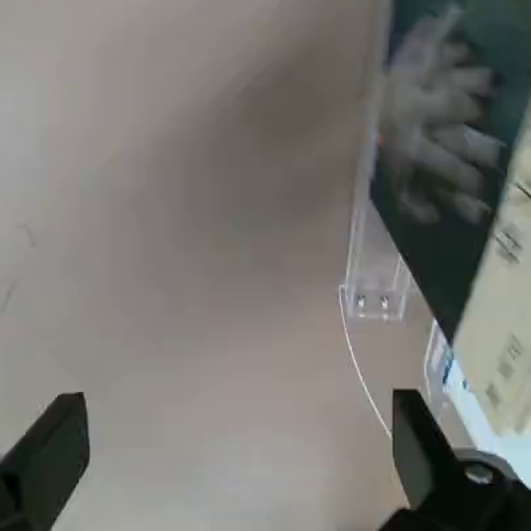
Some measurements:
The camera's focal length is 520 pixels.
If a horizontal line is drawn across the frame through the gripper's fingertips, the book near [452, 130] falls above it.
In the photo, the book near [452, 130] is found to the right of the gripper.
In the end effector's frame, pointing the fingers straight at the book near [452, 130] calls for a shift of 4 in right and 3 in up.
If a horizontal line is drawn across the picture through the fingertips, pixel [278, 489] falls below it.
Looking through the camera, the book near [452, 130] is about 10 in away.
